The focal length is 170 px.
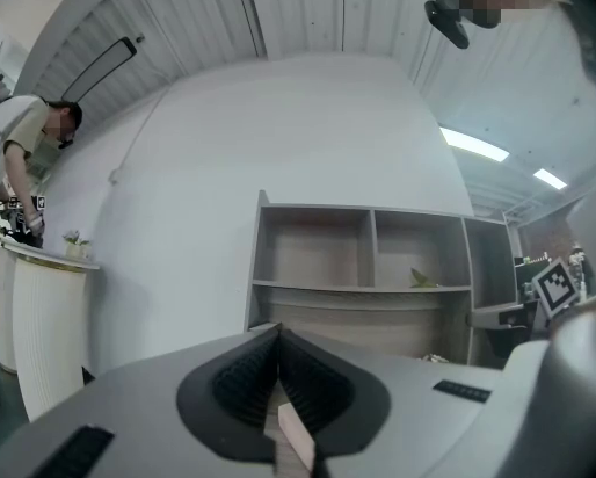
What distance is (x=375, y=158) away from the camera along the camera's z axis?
26.78 inches

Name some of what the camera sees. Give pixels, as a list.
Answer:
- board (296, 435)

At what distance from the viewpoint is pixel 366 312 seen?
501 millimetres

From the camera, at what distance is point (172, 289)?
1.796 ft

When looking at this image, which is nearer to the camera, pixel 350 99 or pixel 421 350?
pixel 421 350

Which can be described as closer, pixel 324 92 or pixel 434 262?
pixel 434 262

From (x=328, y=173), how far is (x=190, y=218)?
58.1 centimetres

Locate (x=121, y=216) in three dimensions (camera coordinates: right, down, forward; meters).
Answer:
(-0.938, -0.134, 0.664)

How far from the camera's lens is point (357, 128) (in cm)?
73.6

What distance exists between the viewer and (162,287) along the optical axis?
1.806 feet

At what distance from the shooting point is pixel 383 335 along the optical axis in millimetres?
480

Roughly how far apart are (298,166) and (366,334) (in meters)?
0.646

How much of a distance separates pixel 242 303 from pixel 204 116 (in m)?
1.062

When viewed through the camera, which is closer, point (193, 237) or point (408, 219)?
point (408, 219)

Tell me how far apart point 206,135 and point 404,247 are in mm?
1035

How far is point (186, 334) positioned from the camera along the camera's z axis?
0.498 meters

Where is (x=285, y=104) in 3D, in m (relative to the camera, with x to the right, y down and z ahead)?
(-0.047, -0.716, 0.810)

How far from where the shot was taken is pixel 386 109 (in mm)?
782
